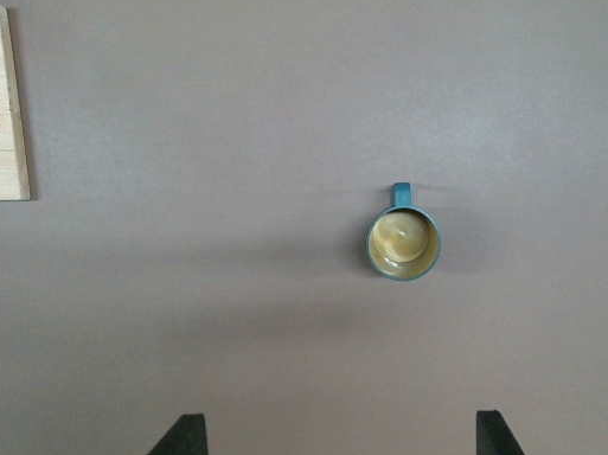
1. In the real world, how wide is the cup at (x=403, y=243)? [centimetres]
9.0
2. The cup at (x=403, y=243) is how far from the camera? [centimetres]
58.3
